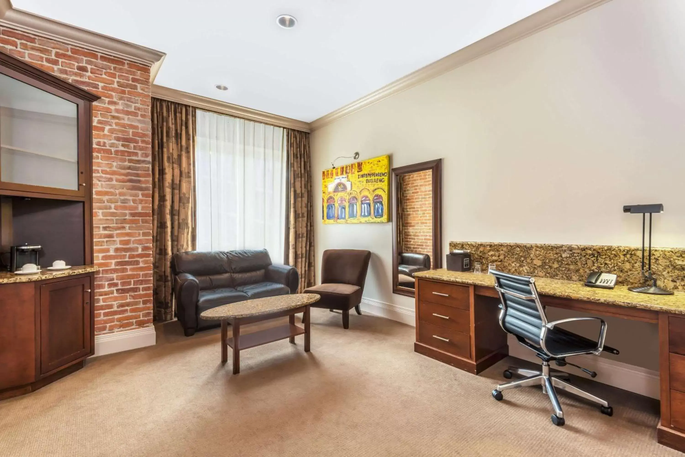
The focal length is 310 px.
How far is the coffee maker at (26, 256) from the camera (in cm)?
251.6
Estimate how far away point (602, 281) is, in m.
2.223
